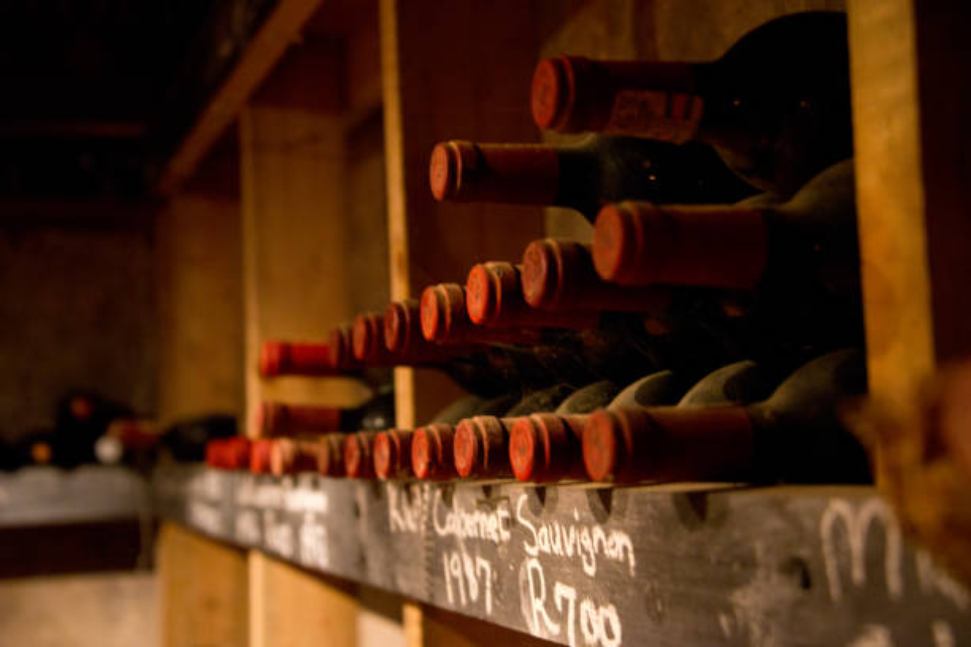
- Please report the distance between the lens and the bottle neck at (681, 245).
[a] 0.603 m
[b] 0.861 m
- a
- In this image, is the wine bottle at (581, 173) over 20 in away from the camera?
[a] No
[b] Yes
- b
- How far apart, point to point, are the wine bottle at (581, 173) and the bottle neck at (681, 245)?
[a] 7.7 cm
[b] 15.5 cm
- b
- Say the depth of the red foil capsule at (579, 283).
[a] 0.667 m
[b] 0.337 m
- a
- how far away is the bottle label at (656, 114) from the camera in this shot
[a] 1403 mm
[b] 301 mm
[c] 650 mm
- c
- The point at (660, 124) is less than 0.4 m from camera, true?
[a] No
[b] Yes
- a
